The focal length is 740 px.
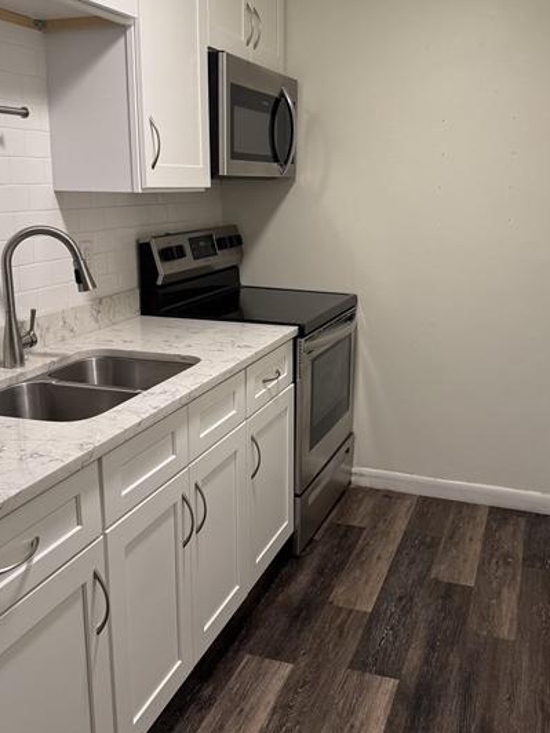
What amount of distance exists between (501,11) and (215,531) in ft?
7.34

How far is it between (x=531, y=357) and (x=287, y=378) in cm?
113

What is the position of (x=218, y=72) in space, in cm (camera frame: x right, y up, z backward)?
(-19, 101, -250)

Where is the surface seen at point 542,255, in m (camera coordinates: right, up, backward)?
(1.08, 0.45, -2.96)

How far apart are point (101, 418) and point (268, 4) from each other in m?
2.07

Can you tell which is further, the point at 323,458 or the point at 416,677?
the point at 323,458

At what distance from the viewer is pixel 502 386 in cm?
315

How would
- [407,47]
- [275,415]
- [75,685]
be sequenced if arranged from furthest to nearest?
[407,47] → [275,415] → [75,685]

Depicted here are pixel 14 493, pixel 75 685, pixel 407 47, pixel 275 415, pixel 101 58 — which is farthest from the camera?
pixel 407 47

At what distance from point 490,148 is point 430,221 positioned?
374mm

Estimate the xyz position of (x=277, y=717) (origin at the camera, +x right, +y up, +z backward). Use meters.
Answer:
(0.01, -0.95, -2.04)

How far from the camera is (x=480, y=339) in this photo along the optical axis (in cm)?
313

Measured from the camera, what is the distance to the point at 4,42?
6.68ft

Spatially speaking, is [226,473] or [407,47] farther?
[407,47]

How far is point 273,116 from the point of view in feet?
9.57

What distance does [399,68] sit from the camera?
3.00m

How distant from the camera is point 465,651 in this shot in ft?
7.59

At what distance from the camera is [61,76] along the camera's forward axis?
219 cm

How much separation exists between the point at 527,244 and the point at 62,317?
6.04 ft

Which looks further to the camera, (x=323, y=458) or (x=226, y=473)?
(x=323, y=458)

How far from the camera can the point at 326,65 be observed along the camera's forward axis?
311 centimetres

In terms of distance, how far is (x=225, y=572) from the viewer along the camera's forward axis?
221 centimetres

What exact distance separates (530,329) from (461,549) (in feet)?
3.08
